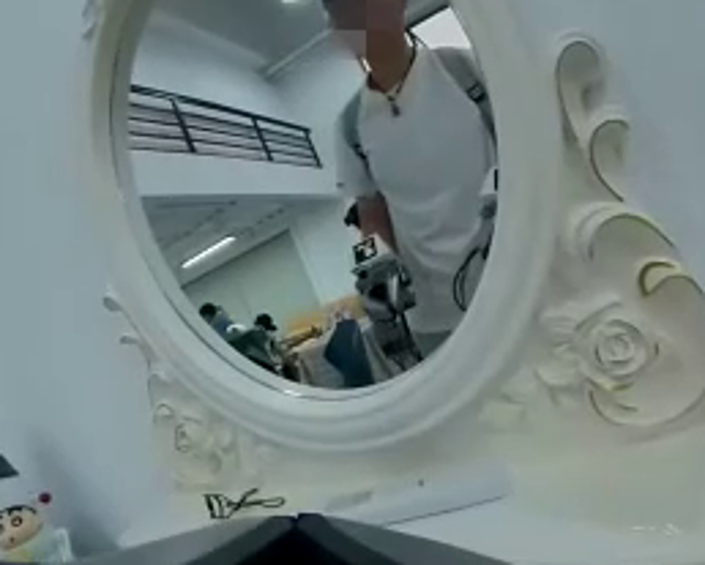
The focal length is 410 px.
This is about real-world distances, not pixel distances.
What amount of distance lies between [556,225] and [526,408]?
0.528 feet

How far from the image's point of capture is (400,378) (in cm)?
40.7

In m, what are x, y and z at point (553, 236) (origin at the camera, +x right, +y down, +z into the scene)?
(0.157, -0.037, 0.313)

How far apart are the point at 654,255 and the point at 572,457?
0.603 ft

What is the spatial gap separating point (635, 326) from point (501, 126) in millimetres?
186

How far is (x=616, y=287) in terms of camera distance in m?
0.31

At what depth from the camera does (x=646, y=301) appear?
0.30 metres

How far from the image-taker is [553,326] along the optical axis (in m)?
0.33

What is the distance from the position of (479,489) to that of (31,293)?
78.0 centimetres

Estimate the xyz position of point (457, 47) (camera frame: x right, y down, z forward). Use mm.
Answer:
(91, -196, 325)

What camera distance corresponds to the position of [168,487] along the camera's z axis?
1.867ft

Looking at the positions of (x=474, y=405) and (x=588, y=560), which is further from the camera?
(x=474, y=405)

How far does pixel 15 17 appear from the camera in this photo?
1.740 ft

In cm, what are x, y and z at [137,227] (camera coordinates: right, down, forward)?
(-29.4, -8.0, 52.5)

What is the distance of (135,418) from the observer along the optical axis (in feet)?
1.86

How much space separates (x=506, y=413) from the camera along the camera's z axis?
35.9 cm

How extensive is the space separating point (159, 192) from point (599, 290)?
530mm

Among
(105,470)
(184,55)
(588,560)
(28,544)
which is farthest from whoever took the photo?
(105,470)

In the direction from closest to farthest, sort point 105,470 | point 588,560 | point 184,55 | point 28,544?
point 588,560, point 28,544, point 184,55, point 105,470

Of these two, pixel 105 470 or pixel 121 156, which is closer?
pixel 121 156

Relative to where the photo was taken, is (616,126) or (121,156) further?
(121,156)

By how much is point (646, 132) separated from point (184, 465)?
0.66 m

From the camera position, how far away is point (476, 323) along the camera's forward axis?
0.35 metres
